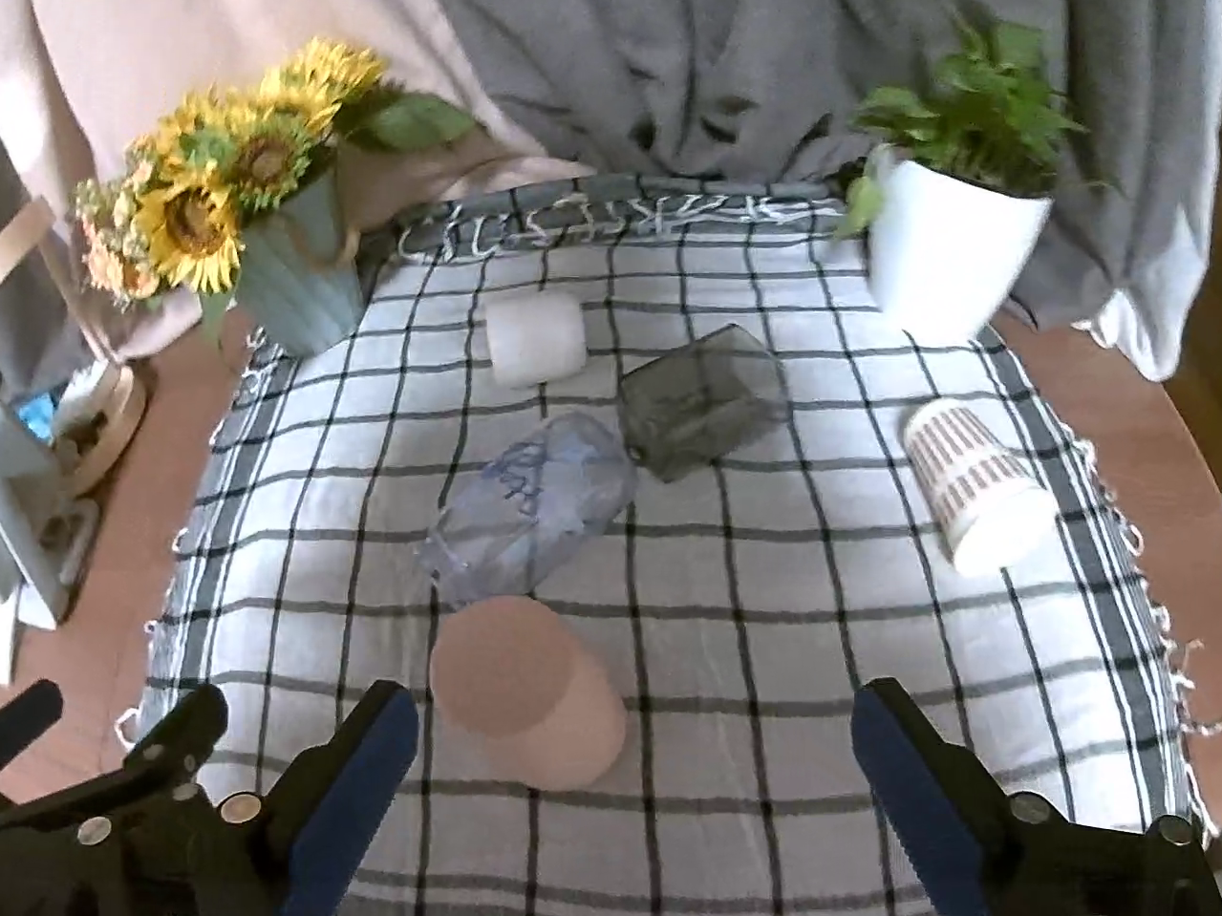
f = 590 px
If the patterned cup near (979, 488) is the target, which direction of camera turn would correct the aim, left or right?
right
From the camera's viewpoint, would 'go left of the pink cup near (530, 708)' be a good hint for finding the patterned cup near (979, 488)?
no
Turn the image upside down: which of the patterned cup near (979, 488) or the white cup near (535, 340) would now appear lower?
the white cup
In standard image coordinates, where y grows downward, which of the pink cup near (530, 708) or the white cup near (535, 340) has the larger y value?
the pink cup
